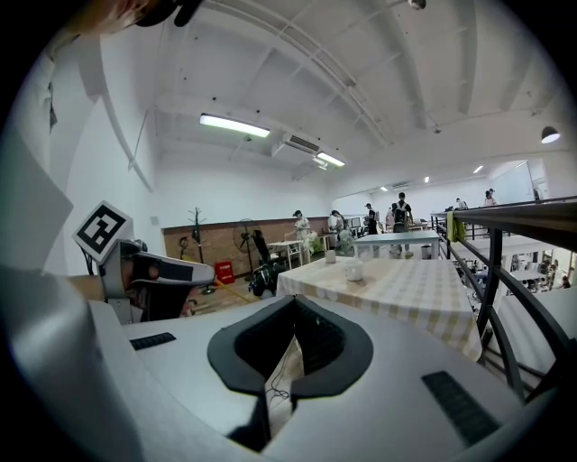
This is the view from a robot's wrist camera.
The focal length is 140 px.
Q: So how far away from us is the point at (304, 267) in this picture?
A) 1.78 metres
B) 3.35 metres
C) 0.95 metres
A: C)
Q: What's the z-distance of the point at (188, 205) from the camera?
A) 2.46 metres
B) 4.15 metres
A: A)
Q: i need the depth for the point at (265, 247)
A) 1.38 metres
B) 2.55 metres
C) 4.72 metres
A: B)
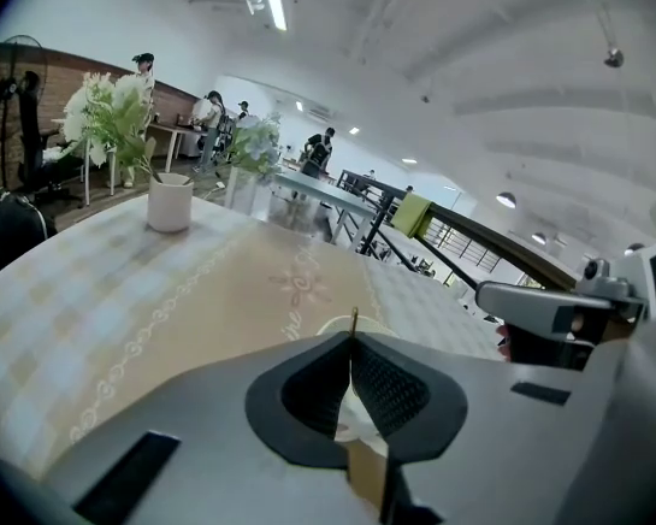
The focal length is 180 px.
Q: So how far away from us is the point at (208, 348) in this picture?
A) 0.08 metres
B) 0.27 metres
C) 0.15 metres
D) 0.50 metres
A: C)
Q: What's the z-distance of the point at (330, 92) from the camera?
A) 2.60 metres
B) 1.30 metres
A: A)
Q: i need the depth for the point at (456, 157)
A) 1.46 metres
B) 3.10 metres
A: B)
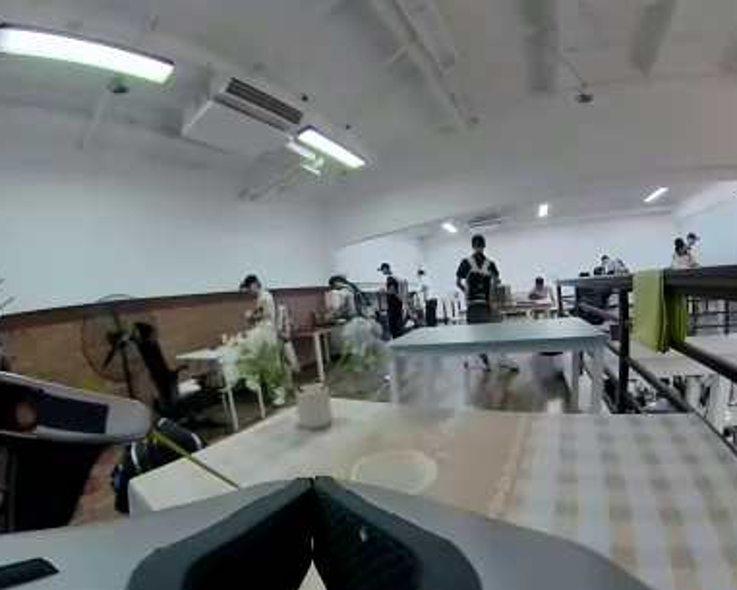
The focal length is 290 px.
Q: So how far away from us is the point at (57, 287) in this picture?
A) 0.96 metres
B) 1.66 metres
C) 4.90 metres
D) 2.85 metres
A: B)
Q: What's the z-distance of the point at (248, 445) from the camera?
A) 0.24 metres
B) 0.54 metres
C) 0.36 metres
A: B)
Q: i need the depth for the point at (111, 351)
A) 1.70 metres
B) 1.00 metres
A: A)
